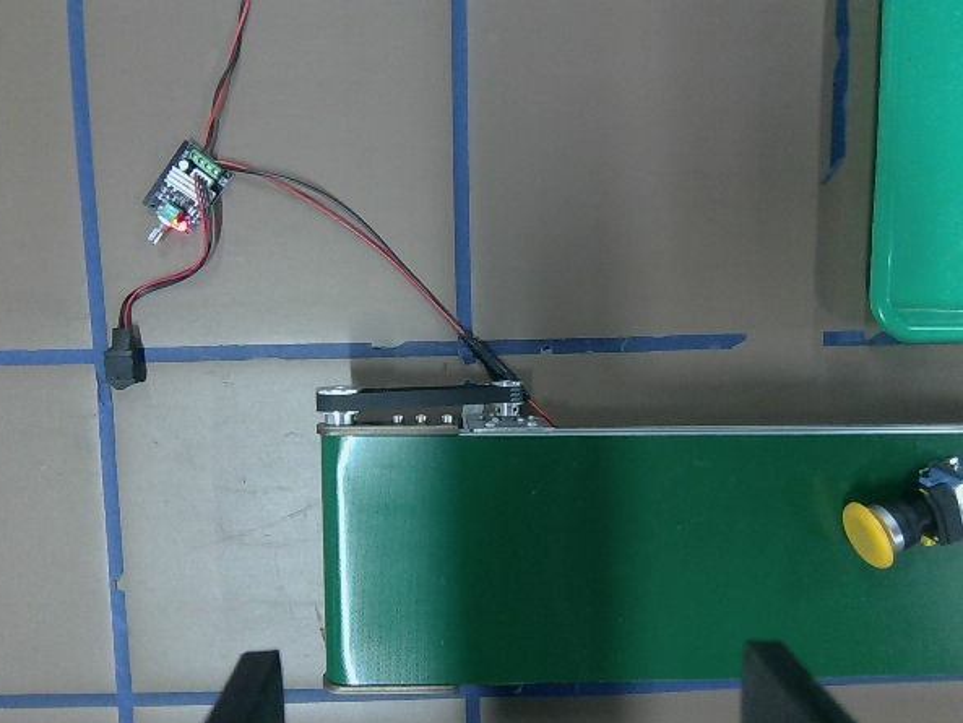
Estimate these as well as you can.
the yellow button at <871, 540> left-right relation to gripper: right
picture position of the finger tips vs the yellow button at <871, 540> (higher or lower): lower
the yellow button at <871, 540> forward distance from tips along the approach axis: 10.4 inches
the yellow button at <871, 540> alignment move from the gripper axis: right: 8.9 inches, down: 2.2 inches
